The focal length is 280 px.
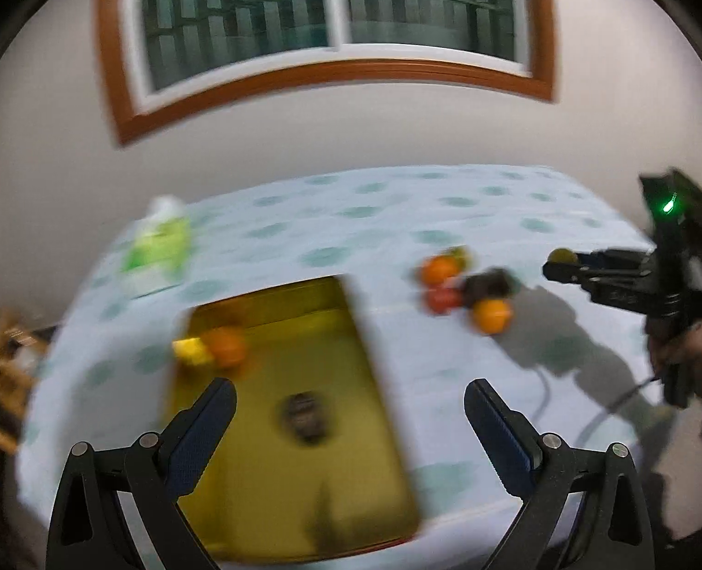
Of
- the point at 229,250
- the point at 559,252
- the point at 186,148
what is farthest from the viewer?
the point at 186,148

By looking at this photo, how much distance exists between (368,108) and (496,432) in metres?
0.85

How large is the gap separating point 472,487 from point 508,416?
14.8 centimetres

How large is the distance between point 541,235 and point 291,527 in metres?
0.52

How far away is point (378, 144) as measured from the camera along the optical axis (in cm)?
78.6

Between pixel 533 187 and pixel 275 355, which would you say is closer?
pixel 275 355

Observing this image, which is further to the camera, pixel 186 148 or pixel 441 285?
pixel 186 148

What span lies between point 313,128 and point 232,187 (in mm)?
310

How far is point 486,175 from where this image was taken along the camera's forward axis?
1.944ft

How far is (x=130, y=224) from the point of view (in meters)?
0.79

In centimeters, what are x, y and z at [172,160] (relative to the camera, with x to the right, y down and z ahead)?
(-55.8, -39.9, 70.2)

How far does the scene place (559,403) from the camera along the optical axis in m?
0.20

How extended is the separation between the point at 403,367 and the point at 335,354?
6.7 centimetres

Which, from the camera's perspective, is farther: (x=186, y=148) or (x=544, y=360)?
(x=186, y=148)

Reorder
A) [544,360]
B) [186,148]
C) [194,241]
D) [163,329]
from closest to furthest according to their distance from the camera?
[544,360]
[163,329]
[194,241]
[186,148]

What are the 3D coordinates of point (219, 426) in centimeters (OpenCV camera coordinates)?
(-4.8, 5.1, 8.6)

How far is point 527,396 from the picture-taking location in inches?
8.31

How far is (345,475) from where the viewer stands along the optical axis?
0.593 ft

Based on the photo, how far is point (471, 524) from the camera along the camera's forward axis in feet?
0.46

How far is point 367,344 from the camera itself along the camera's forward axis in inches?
10.79

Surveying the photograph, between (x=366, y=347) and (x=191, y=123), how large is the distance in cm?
82.3

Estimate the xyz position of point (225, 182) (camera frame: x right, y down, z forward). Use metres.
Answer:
(-0.392, -0.326, 0.787)

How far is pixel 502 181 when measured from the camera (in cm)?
56.7
